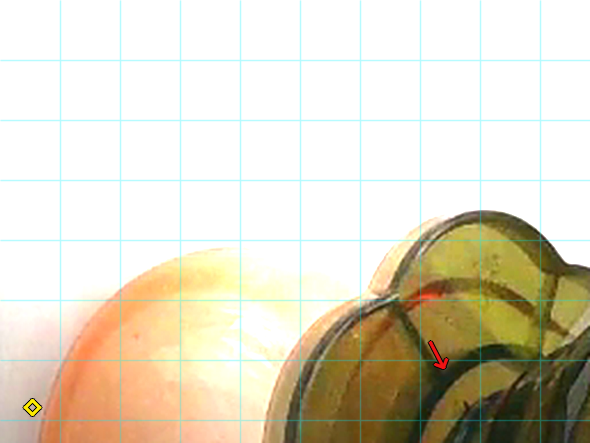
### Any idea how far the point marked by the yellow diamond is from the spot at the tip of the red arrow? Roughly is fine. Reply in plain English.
Straight-line distance, the point marked by the yellow diamond to the spot at the tip of the red arrow: 10 centimetres.

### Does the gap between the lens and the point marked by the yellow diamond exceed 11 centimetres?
Yes.

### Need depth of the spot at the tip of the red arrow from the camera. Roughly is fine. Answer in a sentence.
The photo places the spot at the tip of the red arrow at a depth of 15 centimetres.

